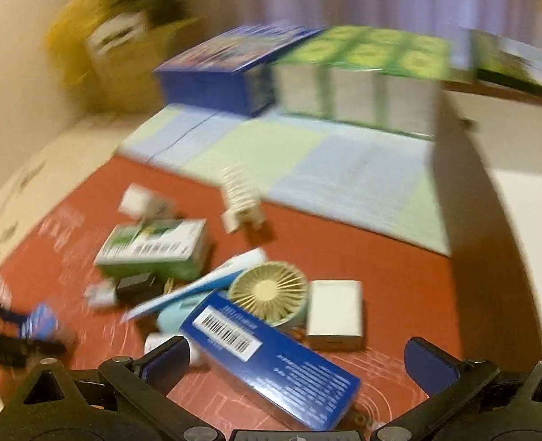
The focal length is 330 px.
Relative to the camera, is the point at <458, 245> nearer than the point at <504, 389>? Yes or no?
No.
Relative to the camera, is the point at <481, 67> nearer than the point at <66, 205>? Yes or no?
Yes.
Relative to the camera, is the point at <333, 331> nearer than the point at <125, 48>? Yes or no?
Yes.
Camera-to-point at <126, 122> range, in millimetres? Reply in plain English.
Relative to the camera, the point at <126, 122> sits at a depth of 1286 millimetres.
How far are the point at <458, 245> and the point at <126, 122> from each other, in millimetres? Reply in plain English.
The point at <126, 122> lies at a distance from the point at <458, 245> of about 1370 millimetres.
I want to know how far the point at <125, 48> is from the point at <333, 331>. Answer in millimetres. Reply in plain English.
The vector from the point at <125, 48> to the point at <333, 331> has a length of 1336 millimetres.
